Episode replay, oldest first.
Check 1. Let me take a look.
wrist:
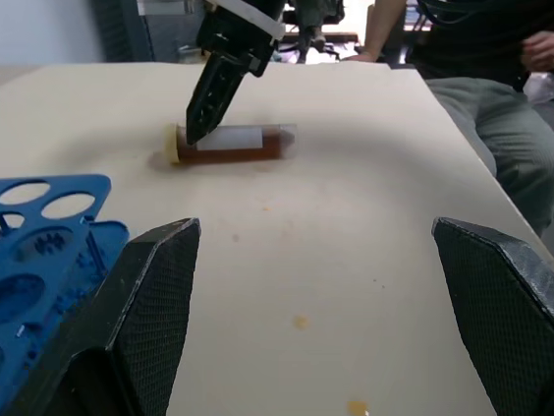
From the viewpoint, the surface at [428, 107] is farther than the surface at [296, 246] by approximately 20cm.
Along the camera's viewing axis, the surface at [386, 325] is 19cm out.
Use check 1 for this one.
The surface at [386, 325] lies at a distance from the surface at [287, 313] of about 5cm.
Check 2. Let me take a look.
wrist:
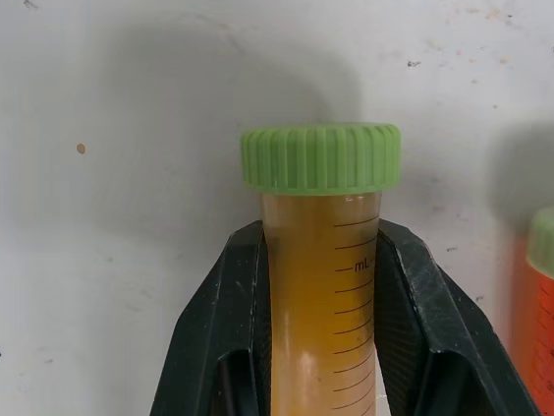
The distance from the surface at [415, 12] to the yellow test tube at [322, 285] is 7cm.
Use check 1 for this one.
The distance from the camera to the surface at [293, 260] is 23cm.
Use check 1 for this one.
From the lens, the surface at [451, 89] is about 98cm away.
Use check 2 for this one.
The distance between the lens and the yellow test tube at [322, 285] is 8cm.
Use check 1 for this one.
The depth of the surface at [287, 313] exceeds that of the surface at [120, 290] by 13cm.
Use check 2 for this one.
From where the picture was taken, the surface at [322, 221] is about 8cm away.
